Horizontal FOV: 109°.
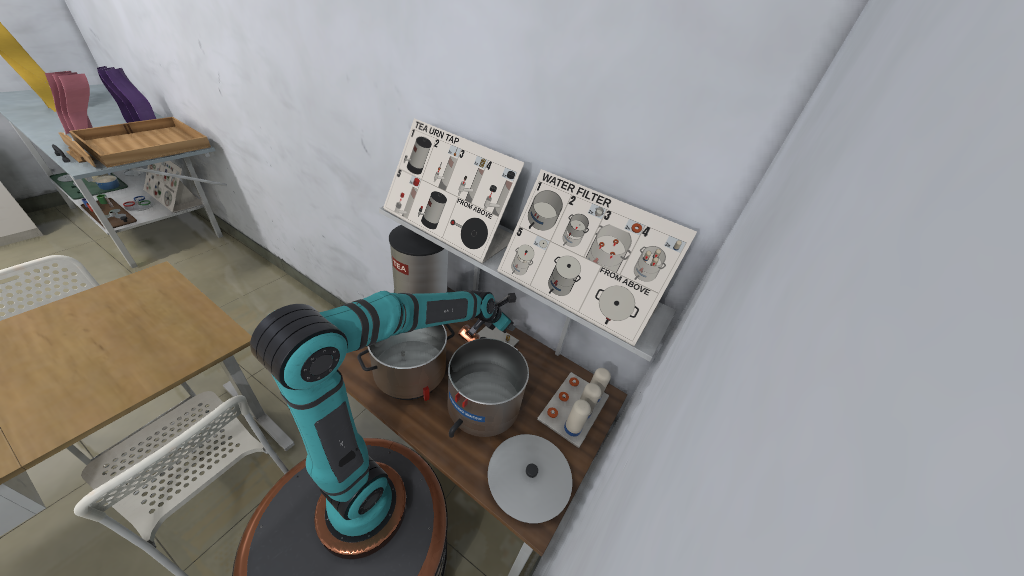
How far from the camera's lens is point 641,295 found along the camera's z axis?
0.896 meters

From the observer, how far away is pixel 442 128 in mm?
1212

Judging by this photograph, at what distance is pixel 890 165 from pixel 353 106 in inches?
62.55

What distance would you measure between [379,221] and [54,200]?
3017 millimetres

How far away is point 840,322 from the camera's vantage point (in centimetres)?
10.6

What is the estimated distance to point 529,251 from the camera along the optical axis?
40.00 inches

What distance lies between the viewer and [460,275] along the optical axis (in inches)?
60.36

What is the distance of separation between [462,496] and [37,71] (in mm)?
3295

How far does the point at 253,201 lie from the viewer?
2303mm

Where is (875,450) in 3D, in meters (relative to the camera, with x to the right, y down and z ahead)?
(0.065, 0.029, 0.067)

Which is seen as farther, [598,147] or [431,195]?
[431,195]

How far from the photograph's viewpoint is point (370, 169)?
151.9 cm

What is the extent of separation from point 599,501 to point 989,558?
1.641 ft

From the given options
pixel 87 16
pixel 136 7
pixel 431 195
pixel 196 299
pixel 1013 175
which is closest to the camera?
pixel 1013 175

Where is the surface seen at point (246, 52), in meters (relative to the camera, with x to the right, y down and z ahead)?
(-1.140, -1.011, 1.596)

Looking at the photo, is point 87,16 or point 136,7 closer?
point 136,7

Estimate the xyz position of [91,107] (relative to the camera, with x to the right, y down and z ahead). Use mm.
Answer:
(-2636, -1131, 2330)

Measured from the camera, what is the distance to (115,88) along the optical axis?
2095 millimetres

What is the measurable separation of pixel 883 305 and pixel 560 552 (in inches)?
28.31

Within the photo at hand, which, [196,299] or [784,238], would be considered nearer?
[784,238]

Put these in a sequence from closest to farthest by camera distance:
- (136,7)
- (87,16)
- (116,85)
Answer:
(136,7), (116,85), (87,16)

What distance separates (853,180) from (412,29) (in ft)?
4.110

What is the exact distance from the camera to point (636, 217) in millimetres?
895
